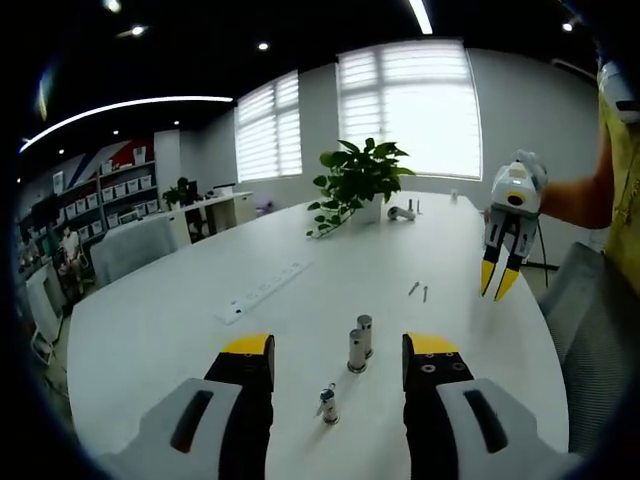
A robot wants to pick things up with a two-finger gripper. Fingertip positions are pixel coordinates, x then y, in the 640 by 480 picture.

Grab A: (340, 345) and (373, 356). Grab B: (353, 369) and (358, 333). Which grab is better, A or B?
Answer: A

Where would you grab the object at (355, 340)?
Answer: [[339, 347], [374, 353]]

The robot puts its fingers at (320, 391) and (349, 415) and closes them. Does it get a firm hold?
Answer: Yes

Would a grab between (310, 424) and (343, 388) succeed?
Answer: Yes

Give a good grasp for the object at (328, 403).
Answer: [[318, 397], [340, 417]]

